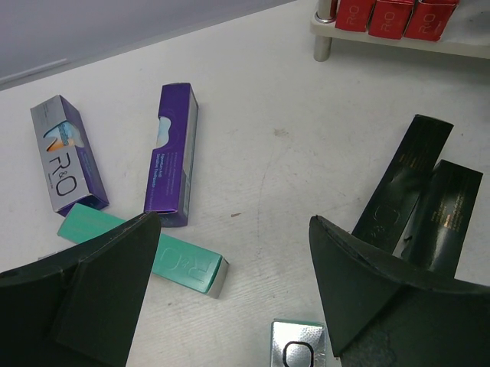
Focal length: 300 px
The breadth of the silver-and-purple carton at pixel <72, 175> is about 2.5 in.
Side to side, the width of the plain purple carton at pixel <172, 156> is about 2.1 in.
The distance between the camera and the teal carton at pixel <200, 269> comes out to 11.5 in.
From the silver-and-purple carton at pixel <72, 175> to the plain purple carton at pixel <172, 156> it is 5.1 in.
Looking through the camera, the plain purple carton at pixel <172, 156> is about 13.9 in away.
